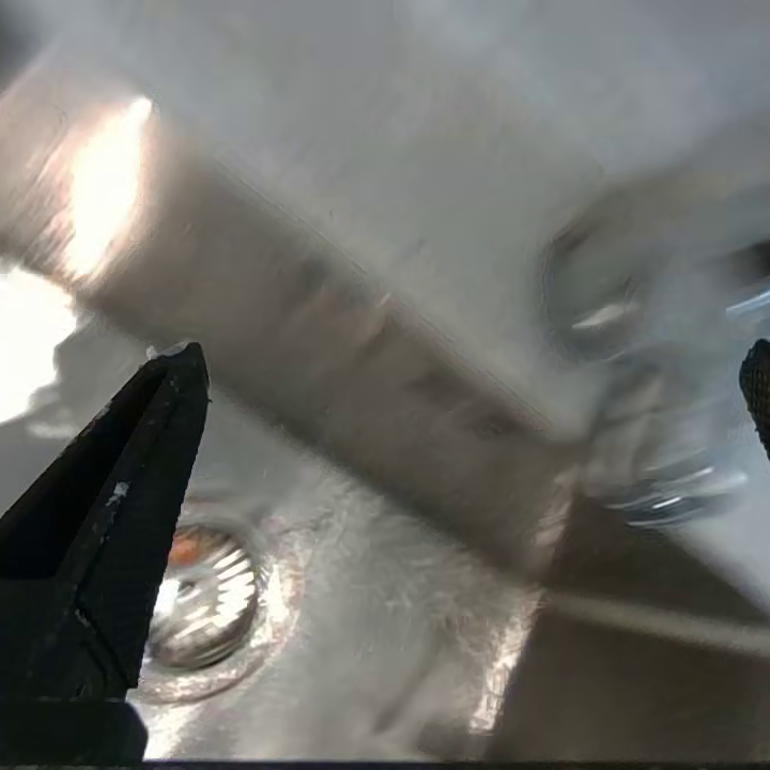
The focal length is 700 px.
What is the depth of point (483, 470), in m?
0.388
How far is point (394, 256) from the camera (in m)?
0.246
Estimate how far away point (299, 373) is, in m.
0.371
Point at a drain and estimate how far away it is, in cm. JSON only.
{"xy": [206, 595], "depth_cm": 42.2}
